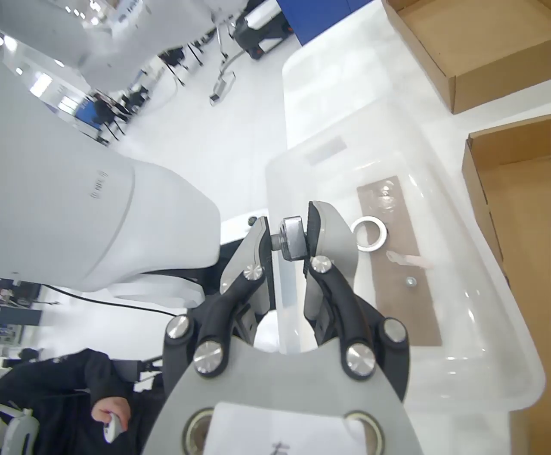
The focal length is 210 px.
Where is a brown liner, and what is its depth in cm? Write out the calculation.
Position in the image: (404, 276)
Opposite edges: (373, 182), (415, 345)
Size in pixels = sqrt((415 - 373)^2 + (345 - 182)^2) = 168 px
Physical size ≈ 21.5 cm
Distance = focal length * physical size / size in pixels = 210 * 21.5 / 168 = 26.9 cm
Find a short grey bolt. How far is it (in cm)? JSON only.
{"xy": [290, 244], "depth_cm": 11.7}
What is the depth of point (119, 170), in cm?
28.0
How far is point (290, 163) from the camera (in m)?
0.324
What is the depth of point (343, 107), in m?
0.391
